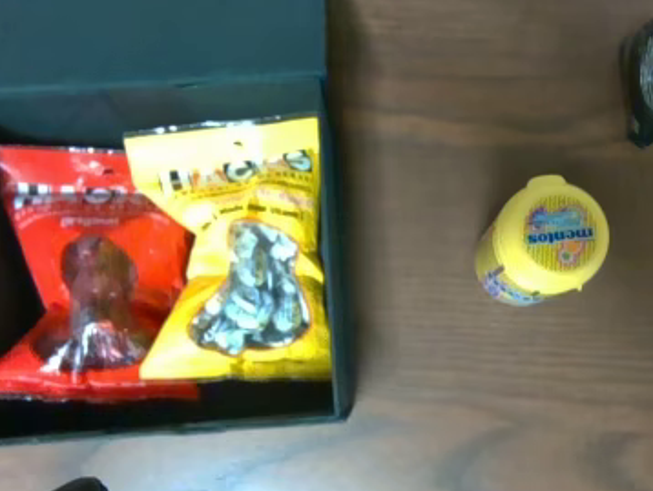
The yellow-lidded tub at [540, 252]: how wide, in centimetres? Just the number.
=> 5.5
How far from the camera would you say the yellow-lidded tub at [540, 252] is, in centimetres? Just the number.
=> 29.0
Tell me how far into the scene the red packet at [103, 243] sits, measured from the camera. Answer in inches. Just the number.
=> 12.8
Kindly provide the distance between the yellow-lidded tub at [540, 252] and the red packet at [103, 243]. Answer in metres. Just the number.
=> 0.234
